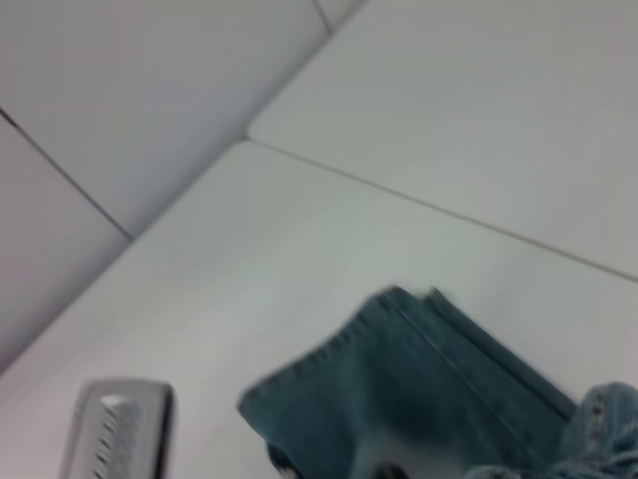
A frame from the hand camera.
Q: distance between the point at (546, 248) and the point at (124, 250), in mm? Reply in plain English. -> About 529 mm, straight-line.
How far into the scene is the point at (124, 250), counting from the camera, in mm? Reply in plain English. -> Around 849 mm.
Say how far the point at (541, 40) is from the point at (236, 272). I need it in mm. Reply in plain English. -> They're about 402 mm apart.
Is the camera closer to the point at (236, 272) than to the point at (546, 248)? -> No
What depth would a depth sensor at the camera report for the point at (201, 468), in mm? Reply in plain English. -> Maybe 561 mm.
So how far away from us is the point at (202, 206) in this picture, in mm? Reply in plain English. -> It's about 809 mm away.
What's the distance from my viewpoint to the point at (319, 370), in mm? Reply in plain English. -> Close to 560 mm.
What's the camera depth reading for the point at (541, 40), in mm? Reply in plain English. -> 704 mm or so.
